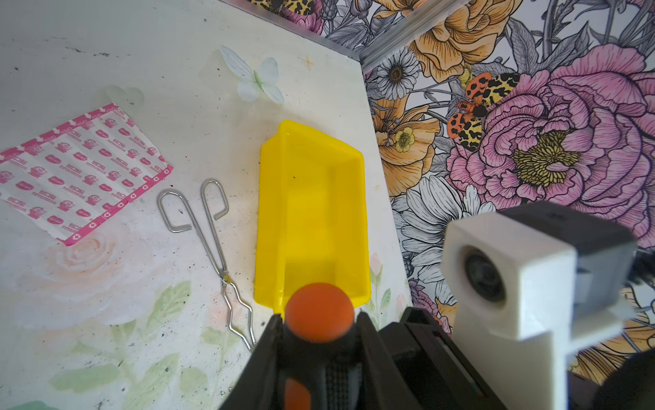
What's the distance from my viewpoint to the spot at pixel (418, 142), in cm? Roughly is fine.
61 centimetres.

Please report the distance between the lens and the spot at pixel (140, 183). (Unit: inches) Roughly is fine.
10 inches.

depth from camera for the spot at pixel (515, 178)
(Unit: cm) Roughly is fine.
48 centimetres.

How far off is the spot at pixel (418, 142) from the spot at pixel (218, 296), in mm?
566 millimetres.

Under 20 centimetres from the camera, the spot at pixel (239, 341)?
Nope.

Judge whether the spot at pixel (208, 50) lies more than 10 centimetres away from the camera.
Yep.

